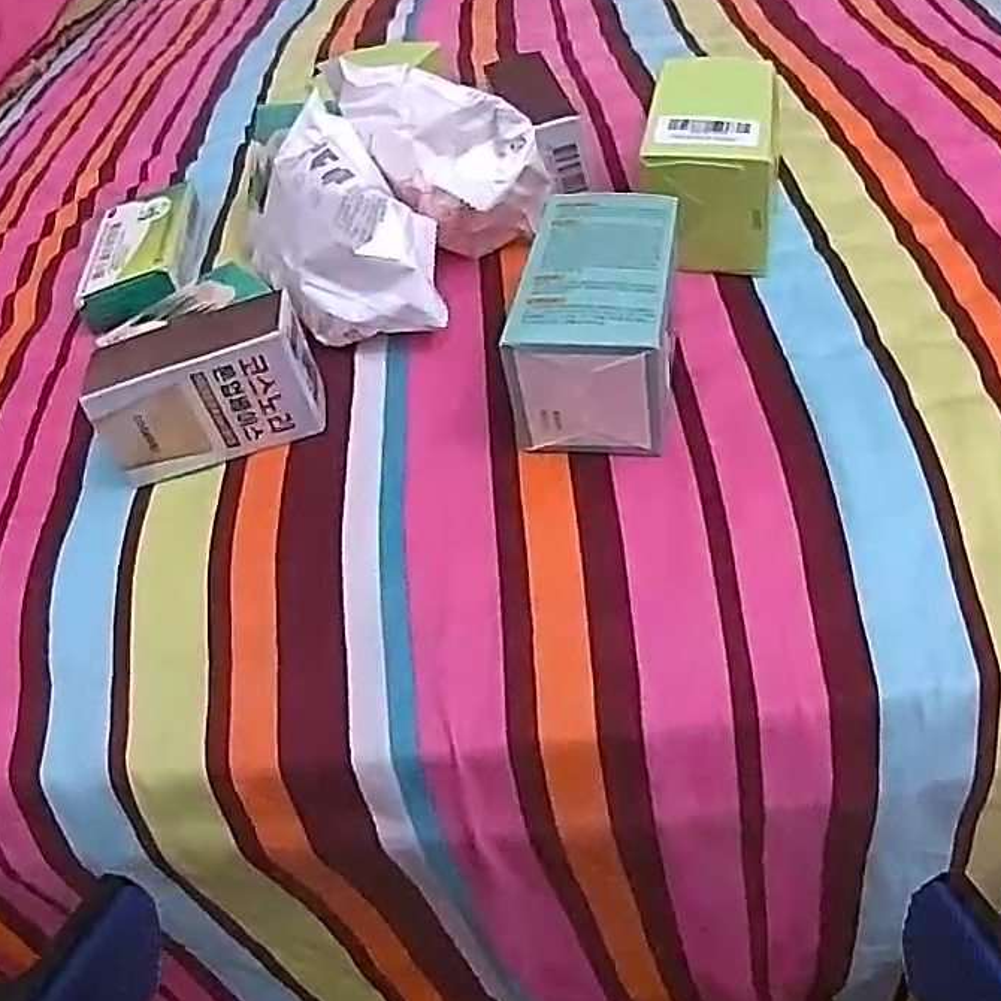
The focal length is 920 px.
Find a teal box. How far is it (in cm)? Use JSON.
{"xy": [593, 326], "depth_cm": 25.9}
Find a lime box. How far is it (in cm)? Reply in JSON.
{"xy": [714, 160], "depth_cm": 29.3}
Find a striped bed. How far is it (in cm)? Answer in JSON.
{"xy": [670, 617], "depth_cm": 26.5}
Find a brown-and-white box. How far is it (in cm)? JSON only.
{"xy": [197, 393], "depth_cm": 29.5}
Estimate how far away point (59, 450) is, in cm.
34.8
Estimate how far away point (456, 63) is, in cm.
49.0
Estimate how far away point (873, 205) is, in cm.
35.3
